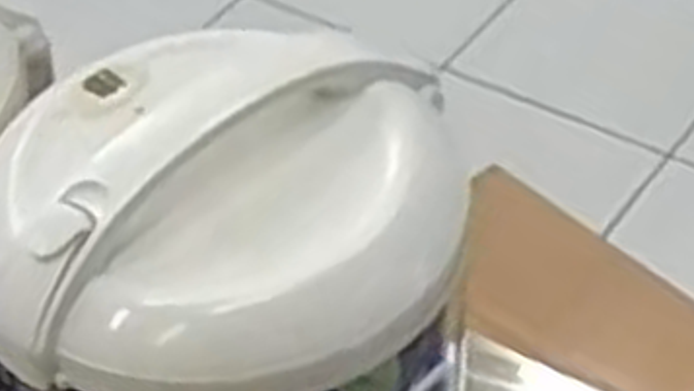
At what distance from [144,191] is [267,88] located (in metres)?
0.10

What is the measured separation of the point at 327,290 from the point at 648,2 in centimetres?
197.8

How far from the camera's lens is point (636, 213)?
2246 mm

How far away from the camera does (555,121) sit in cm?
229.7

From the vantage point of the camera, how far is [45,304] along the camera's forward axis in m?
0.67

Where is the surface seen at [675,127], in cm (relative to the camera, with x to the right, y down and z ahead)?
(50.3, -10.4, 238.7)

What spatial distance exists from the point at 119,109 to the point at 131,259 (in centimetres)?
11.3

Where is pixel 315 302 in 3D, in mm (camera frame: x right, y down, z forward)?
(-15, 50, 707)

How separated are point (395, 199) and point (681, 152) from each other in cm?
166.1

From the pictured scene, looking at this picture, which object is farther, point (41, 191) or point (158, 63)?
point (158, 63)

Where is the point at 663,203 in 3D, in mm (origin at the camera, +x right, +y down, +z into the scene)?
(458, 12, 2249)

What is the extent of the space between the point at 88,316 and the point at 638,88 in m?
1.90

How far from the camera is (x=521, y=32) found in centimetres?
258.8

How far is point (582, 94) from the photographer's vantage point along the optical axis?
2.47 meters

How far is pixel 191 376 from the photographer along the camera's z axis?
697 mm

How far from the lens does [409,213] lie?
72.4 cm

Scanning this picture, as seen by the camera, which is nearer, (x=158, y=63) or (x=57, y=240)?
(x=57, y=240)

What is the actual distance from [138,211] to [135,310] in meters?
0.05

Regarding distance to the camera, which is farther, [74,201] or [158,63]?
[158,63]

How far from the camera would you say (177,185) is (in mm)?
704

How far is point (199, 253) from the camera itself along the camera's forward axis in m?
0.69
